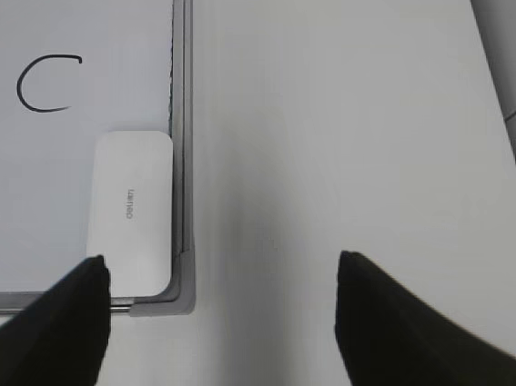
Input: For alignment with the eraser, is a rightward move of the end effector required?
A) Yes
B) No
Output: B
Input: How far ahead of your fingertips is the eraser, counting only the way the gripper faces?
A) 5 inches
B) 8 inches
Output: B
